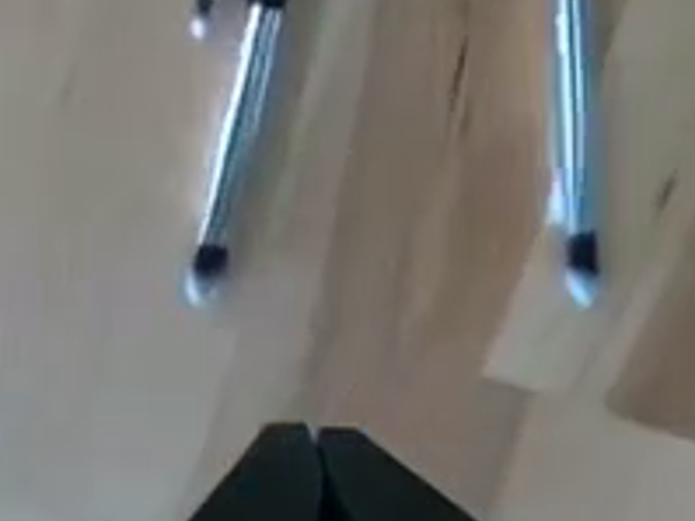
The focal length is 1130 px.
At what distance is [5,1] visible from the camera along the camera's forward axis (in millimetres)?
183

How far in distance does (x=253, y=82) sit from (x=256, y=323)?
4.2cm

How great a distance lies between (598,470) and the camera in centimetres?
21.3

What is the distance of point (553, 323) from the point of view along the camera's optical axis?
20.6cm

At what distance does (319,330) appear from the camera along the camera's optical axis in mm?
201

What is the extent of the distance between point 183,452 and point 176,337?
0.022 m

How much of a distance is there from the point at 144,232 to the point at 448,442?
2.63 inches

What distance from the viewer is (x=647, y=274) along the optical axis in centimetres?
20.6

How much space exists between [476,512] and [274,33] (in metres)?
0.094

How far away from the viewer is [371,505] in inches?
3.42

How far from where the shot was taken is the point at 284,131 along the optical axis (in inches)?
7.62

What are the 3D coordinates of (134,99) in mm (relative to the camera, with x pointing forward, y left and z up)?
(189, 36, 27)

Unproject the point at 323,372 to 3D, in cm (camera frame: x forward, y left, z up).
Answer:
(20.2, 0.5, -2.0)

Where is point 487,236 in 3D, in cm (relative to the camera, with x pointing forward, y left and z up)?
(20.1, -2.3, 0.4)

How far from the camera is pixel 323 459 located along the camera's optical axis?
0.316 ft

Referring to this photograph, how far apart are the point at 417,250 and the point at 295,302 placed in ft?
0.076

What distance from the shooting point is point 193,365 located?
7.84 inches
